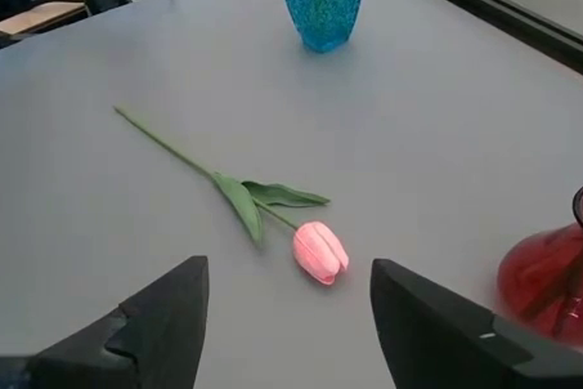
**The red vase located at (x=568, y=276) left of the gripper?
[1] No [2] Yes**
[1] No

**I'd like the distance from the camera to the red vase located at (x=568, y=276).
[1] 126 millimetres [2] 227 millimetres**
[2] 227 millimetres

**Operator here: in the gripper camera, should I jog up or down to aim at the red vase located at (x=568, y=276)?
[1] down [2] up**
[1] down

